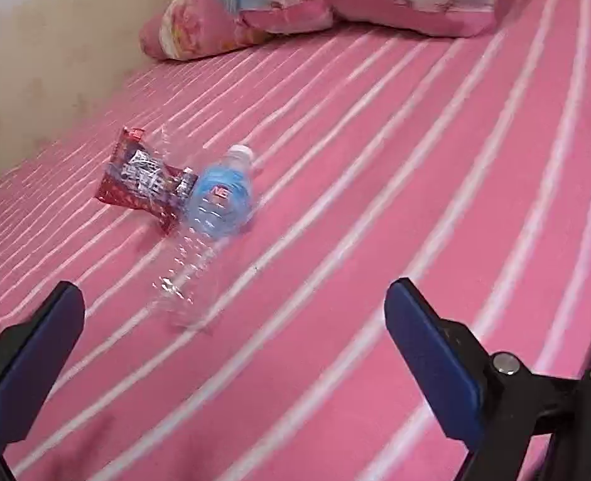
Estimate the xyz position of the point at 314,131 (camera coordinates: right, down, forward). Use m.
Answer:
(0.026, -0.134, 0.467)

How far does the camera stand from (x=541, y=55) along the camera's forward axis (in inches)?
14.70

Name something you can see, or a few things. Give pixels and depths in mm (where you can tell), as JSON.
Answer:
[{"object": "pillow", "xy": [196, 28], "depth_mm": 878}, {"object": "bed", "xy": [359, 166], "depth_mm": 384}, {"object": "red wrapper", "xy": [146, 182], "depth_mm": 401}, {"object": "clear bottle", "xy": [208, 229]}]

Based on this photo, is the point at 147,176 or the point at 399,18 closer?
the point at 147,176

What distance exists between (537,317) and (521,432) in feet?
0.76

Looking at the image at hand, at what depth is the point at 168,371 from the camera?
0.962ft

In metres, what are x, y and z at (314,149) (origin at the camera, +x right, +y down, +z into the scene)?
(0.024, -0.105, 0.442)

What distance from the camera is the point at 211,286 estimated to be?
34.9cm

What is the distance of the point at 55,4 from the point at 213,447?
1.77 m

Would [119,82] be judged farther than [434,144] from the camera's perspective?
Yes

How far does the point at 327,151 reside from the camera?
1.403 feet

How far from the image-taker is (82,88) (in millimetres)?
1428

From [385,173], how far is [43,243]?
21.62 inches

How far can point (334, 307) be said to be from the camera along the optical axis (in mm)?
283

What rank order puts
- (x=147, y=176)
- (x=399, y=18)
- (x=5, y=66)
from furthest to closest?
(x=5, y=66) > (x=399, y=18) > (x=147, y=176)

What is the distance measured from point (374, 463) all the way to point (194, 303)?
211mm

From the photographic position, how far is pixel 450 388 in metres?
0.09

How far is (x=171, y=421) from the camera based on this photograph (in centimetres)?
25.7
